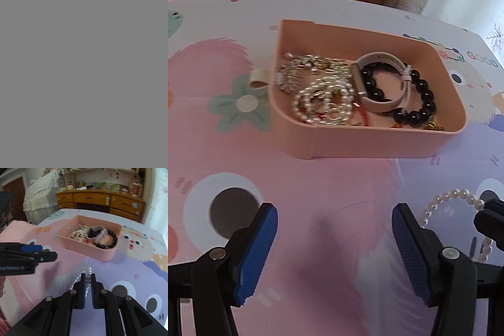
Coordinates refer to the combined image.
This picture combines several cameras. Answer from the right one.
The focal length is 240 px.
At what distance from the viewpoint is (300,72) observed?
0.228 metres

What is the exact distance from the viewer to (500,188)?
0.747 feet

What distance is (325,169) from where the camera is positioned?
19.8 centimetres

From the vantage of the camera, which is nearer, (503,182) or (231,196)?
(231,196)

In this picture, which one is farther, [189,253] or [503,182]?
[503,182]

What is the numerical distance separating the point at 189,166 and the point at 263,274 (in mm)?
106

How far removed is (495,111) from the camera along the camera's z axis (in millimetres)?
283

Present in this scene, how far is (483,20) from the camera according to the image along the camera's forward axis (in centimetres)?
37.2

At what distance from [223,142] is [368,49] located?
0.604 feet

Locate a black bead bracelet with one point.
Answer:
[418,101]

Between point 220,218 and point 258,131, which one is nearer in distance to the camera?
point 220,218

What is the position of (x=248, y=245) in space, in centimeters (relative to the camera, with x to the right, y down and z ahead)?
(-3.4, 3.1, 8.6)

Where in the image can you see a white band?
(380, 81)

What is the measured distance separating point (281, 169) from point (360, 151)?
0.221ft

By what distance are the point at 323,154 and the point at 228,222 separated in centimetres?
9.5

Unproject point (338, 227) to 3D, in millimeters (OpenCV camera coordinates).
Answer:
(2, 47, 180)

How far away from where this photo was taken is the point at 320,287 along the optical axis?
159 mm

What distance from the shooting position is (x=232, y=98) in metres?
0.209

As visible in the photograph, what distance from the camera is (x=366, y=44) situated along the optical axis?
0.773ft
